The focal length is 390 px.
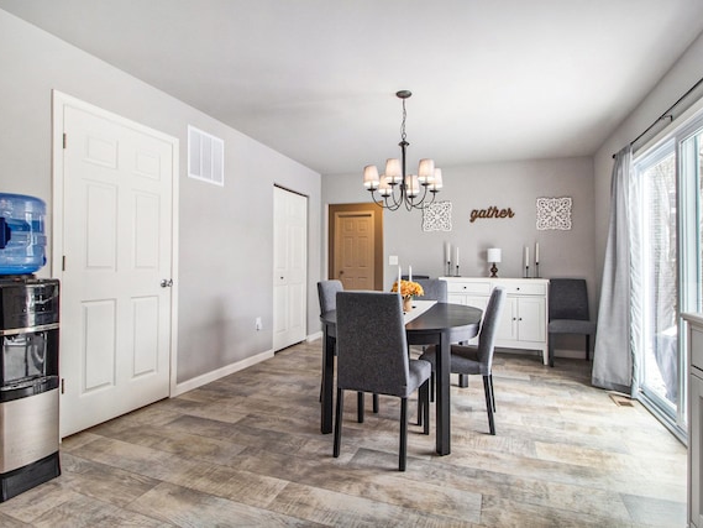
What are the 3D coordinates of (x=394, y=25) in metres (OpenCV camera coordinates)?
(0.24, -1.31, 2.13)

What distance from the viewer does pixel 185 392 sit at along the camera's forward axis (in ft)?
10.9

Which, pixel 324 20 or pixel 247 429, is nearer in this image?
pixel 324 20

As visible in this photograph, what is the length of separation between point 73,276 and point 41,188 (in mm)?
546

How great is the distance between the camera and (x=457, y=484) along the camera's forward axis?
6.35 feet

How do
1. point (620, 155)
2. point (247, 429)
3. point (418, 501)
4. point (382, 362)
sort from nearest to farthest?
point (418, 501) < point (382, 362) < point (247, 429) < point (620, 155)

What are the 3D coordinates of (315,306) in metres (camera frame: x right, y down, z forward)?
(-0.51, 0.60, 5.61)

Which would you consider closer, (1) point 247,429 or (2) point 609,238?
(1) point 247,429

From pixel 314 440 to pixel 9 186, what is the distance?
2232 millimetres

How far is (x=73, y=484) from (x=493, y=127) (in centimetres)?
408

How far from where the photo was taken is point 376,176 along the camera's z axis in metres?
3.14

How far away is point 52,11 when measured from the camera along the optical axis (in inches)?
82.4

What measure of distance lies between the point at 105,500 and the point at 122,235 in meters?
1.66

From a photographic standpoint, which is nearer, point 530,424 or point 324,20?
point 324,20

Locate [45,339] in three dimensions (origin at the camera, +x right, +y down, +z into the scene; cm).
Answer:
(-154, 38, 200)

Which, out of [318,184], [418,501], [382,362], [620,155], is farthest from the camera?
[318,184]

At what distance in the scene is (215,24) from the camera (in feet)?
7.10

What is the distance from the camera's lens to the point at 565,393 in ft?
10.9

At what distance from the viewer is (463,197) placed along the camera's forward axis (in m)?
5.14

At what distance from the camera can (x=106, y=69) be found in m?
2.65

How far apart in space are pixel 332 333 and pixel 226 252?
5.98 ft

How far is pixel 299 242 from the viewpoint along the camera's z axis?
5.35 metres

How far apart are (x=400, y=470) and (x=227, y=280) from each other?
98.0 inches
